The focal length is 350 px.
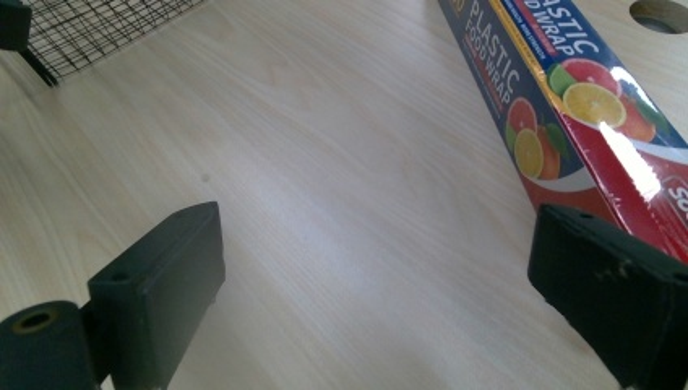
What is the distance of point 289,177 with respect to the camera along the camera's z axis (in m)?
0.230

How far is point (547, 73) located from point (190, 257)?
20.2cm

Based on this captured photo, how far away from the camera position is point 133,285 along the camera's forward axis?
0.060 m

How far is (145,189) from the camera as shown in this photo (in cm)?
23.2

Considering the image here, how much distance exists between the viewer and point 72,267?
206 mm

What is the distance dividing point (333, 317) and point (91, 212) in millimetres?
170

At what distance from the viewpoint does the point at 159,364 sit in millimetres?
66

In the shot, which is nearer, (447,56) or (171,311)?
(171,311)

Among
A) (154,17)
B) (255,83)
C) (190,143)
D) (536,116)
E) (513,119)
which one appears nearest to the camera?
(536,116)

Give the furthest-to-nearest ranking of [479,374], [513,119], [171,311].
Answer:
[513,119], [479,374], [171,311]

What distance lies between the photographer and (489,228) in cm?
20.5

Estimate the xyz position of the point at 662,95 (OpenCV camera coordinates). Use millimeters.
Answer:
(227, -71, 249)

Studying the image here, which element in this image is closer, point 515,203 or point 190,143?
point 515,203

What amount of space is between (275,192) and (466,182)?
0.396ft

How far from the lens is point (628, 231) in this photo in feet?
0.491

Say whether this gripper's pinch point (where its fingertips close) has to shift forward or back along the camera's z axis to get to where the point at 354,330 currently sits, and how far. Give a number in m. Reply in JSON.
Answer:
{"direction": "forward", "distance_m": 0.068}

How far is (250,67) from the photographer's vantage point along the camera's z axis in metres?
0.287

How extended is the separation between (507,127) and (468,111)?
1.26 inches

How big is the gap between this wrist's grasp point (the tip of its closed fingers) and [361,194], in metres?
0.109

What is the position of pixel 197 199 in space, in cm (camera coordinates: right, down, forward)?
(-9.4, 0.3, 22.5)

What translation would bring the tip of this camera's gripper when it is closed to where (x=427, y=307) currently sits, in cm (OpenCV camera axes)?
(3.5, 5.3, 7.2)

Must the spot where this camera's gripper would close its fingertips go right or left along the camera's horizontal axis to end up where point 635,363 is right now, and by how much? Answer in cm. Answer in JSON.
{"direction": "right", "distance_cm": 4.6}

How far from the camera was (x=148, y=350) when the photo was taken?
0.206 feet

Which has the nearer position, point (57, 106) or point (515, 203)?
point (515, 203)

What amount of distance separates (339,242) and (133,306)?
14.9 cm

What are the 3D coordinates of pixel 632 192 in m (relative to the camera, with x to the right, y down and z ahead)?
(0.129, -0.001, 0.157)

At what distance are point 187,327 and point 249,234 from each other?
137 millimetres
